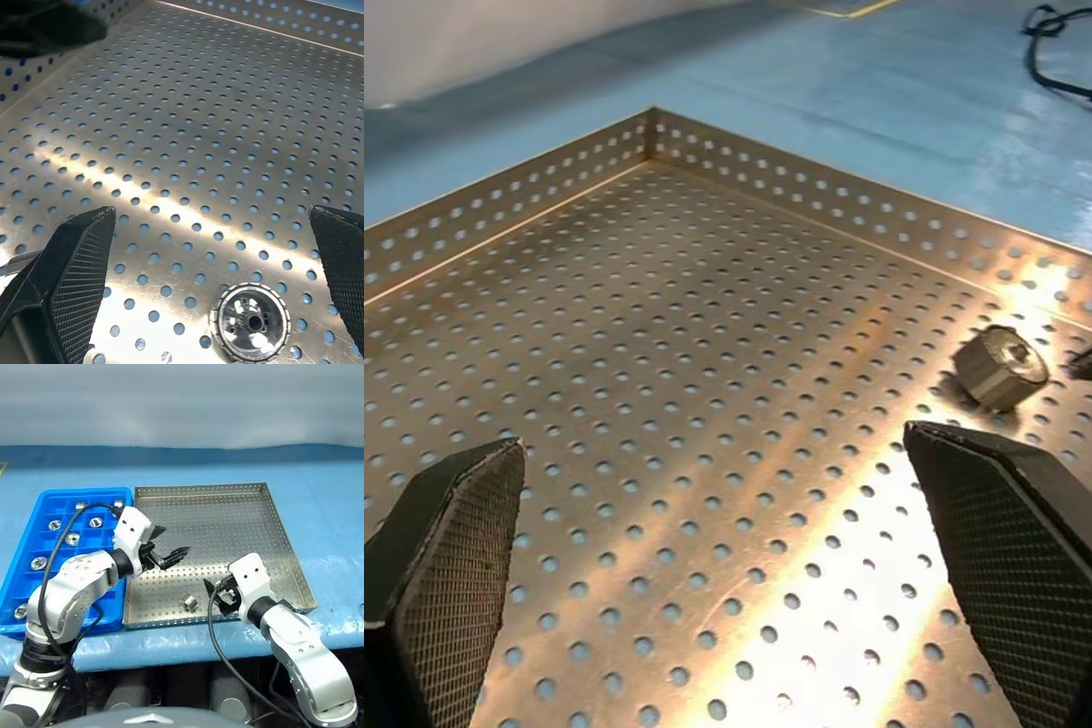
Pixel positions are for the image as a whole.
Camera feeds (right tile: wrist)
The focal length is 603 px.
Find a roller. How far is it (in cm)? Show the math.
Position in the image: (1000, 366)
Edge pixels: (974, 337), (1021, 401)
Size in the image = sqrt((1021 - 974)**2 + (401 - 337)**2) = 79 px
Real size ~ 3.6 cm
Distance = focal length * real size / size in the image = 603 * 3.6 / 79 = 27.5 cm
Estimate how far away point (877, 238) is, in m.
0.386
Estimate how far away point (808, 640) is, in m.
0.206
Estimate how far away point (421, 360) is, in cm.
29.7
